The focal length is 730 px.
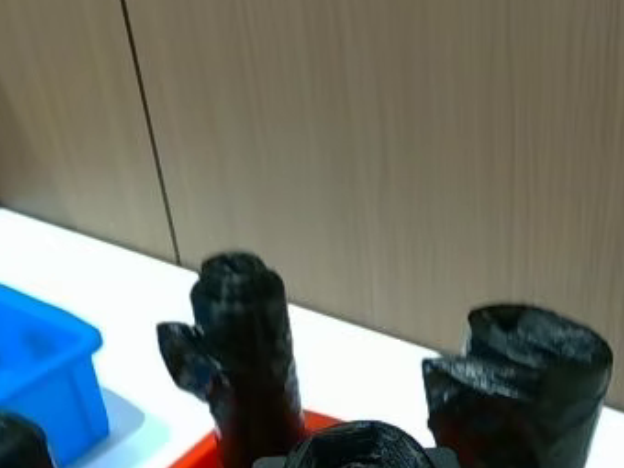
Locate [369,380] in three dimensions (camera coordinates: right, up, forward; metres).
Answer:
(0.040, -0.100, 0.489)

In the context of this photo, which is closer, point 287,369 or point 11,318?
point 287,369

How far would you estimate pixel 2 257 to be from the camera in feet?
2.407

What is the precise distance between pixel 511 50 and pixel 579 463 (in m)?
0.240

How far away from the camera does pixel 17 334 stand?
496mm

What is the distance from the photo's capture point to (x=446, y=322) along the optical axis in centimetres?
49.3

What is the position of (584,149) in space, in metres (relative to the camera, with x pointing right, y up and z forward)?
(0.146, 0.045, 0.382)

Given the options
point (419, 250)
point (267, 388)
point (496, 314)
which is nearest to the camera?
point (496, 314)

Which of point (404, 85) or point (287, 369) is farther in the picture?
point (404, 85)

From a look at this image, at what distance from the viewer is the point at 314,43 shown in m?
0.472

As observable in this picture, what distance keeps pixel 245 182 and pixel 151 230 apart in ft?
0.498

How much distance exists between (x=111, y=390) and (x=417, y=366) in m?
0.215

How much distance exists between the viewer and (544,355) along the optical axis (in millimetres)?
215

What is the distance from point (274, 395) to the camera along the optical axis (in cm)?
29.5

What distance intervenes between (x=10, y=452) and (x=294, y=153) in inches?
13.90

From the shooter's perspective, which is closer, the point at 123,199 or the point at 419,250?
the point at 419,250

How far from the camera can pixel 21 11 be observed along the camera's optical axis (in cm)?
67.4

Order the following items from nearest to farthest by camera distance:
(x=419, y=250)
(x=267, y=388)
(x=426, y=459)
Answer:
(x=426, y=459) → (x=267, y=388) → (x=419, y=250)

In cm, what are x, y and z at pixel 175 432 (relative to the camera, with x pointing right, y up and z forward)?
(-8.7, -12.6, 46.0)

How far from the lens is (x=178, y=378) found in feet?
0.989

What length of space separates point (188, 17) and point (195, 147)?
10.4cm

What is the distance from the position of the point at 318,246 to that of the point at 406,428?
162mm

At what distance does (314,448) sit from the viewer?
147mm
